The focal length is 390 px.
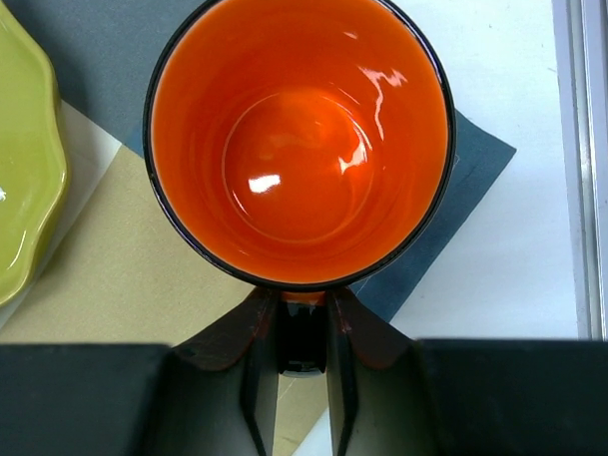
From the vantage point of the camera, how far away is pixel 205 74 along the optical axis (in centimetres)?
12.3

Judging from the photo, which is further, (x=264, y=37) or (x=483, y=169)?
(x=483, y=169)

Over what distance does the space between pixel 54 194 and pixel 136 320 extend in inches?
2.69

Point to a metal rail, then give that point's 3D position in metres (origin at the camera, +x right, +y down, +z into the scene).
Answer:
(590,157), at (0.152, -0.038, 0.207)

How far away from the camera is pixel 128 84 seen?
0.183 metres

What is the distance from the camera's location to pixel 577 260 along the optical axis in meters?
0.202

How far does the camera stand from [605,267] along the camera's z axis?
210 mm

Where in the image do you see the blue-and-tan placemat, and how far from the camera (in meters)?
[465, 187], 0.194 meters

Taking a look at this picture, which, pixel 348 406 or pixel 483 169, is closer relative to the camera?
pixel 348 406

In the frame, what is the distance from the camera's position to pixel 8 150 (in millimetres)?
176

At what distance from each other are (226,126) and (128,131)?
0.191 feet

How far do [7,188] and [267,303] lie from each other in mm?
149

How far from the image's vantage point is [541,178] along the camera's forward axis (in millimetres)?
198

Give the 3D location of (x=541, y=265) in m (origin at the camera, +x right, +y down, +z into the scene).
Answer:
(0.121, 0.019, 0.200)

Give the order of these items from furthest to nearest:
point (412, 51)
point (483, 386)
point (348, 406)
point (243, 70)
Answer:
point (243, 70) > point (412, 51) > point (348, 406) > point (483, 386)

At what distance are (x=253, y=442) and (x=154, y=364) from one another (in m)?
0.045

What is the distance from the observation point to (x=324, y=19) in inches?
4.74

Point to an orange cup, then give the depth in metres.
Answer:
(302,136), 0.174 metres

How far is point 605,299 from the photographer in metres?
0.208

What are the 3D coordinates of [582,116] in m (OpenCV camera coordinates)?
(0.147, -0.059, 0.205)
